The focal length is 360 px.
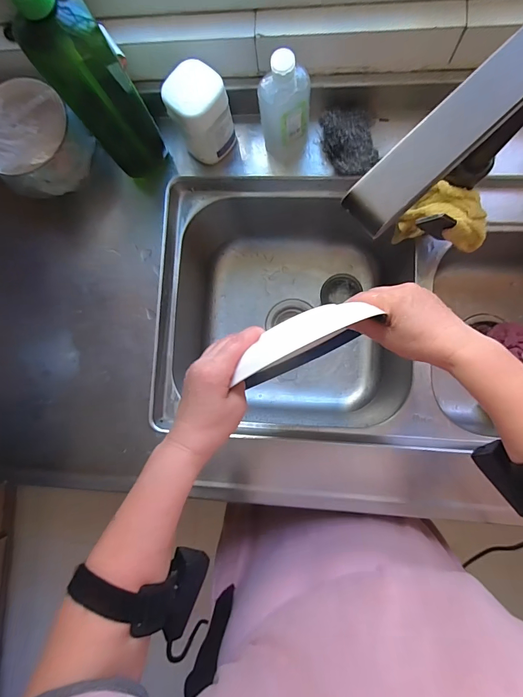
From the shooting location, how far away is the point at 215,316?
0.715m

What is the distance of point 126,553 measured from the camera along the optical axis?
29.0cm

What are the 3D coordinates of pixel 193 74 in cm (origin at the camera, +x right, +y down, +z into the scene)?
(-8.3, -33.2, 43.3)

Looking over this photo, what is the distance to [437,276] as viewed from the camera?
66.6 cm

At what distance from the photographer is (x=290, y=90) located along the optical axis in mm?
426

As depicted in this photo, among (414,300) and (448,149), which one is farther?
(414,300)

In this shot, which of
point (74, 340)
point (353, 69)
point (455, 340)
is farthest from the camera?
point (74, 340)

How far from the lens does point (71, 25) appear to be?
0.351 metres

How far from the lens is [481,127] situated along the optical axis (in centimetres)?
19.1

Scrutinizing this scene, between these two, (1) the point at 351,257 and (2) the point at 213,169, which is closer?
(2) the point at 213,169

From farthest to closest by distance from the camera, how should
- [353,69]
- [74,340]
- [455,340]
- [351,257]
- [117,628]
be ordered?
1. [351,257]
2. [74,340]
3. [353,69]
4. [455,340]
5. [117,628]

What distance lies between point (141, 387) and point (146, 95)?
0.415 m

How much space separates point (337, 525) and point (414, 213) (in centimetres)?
42.4

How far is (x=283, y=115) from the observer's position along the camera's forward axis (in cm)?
44.5

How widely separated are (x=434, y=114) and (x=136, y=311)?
447 millimetres

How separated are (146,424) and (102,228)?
0.307 meters

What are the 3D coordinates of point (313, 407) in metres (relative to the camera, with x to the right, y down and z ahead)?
(0.101, 0.116, 0.695)

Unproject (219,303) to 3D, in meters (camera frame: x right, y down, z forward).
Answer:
(-0.084, -0.091, 0.718)

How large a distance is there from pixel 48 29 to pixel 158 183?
0.209m

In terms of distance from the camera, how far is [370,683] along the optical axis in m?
0.206

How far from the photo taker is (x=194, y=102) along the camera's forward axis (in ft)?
1.432

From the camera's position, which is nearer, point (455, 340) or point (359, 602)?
point (359, 602)

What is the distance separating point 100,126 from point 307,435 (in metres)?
0.494
